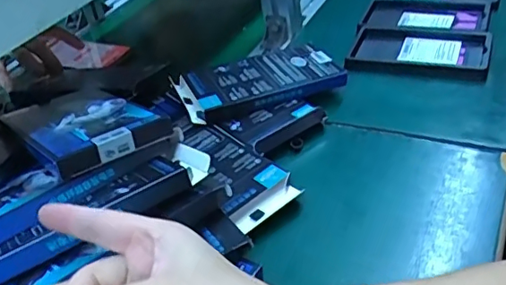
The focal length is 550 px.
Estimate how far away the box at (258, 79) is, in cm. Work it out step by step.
Edge pixels: (182, 103), (335, 63)
Actual size ≈ 18.0 cm
Size in the image = √((335 − 182)² + (103 − 63)²) = 158 px
Distance from the camera = focal length × actual size ÷ size in the image = 550 × 18.0 ÷ 158 = 62.7 cm
